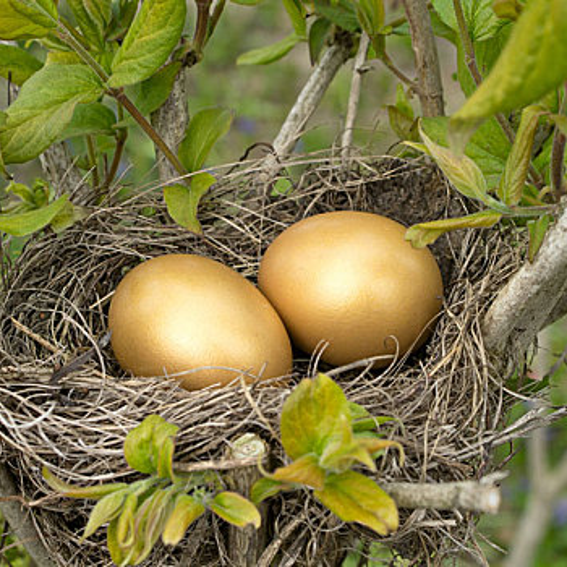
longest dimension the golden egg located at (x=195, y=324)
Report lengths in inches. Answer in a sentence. At its longest, the golden egg located at (x=195, y=324) measures roughly 2.3 inches.
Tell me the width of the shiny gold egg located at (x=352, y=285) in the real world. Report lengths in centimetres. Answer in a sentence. The real width of the shiny gold egg located at (x=352, y=285) is roughly 5.1 centimetres.
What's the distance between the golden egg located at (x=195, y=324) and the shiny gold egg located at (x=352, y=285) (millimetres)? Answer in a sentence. The straight-line distance between the golden egg located at (x=195, y=324) and the shiny gold egg located at (x=352, y=285) is 54 millimetres.
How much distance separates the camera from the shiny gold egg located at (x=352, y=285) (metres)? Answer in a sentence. The depth of the shiny gold egg located at (x=352, y=285) is 0.420 metres.
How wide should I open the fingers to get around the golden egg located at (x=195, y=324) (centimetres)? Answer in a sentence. A grasp on the golden egg located at (x=195, y=324) requires a jaw opening of about 4.1 centimetres.
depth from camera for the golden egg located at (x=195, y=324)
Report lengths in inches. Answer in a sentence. In camera coordinates, the golden egg located at (x=195, y=324) has a depth of 15.9 inches.
